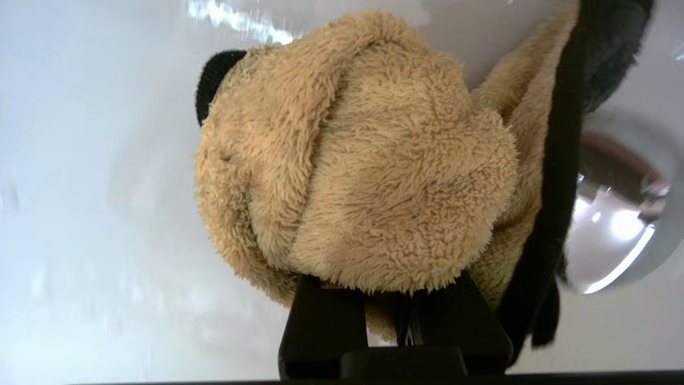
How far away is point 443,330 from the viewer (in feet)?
0.242

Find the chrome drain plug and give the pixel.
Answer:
(619, 213)
